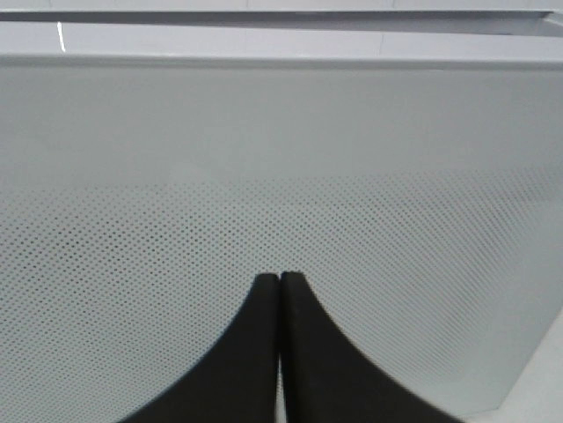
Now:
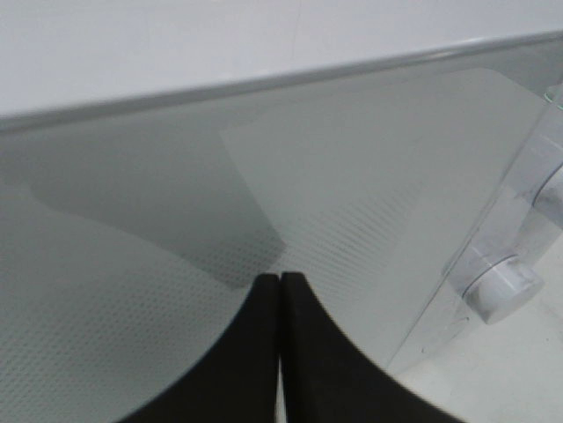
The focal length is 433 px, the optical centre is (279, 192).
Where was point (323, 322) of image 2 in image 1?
on the gripper
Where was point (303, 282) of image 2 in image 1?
on the gripper
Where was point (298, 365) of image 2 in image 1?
on the gripper
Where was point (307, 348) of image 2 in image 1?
on the gripper
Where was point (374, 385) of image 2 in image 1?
on the gripper
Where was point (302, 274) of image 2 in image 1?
on the gripper
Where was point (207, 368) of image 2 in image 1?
on the gripper
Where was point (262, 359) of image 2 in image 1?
on the gripper
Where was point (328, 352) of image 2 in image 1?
on the gripper
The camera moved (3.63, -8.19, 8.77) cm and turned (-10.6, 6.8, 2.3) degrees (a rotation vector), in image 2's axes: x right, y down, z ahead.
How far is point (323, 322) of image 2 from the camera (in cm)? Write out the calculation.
Match in image 1: it moves with the camera, so can't triangulate
Estimated depth ≈ 8.9 cm
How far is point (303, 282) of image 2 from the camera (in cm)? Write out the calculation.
Match in image 1: it moves with the camera, so can't triangulate
Estimated depth ≈ 11.0 cm
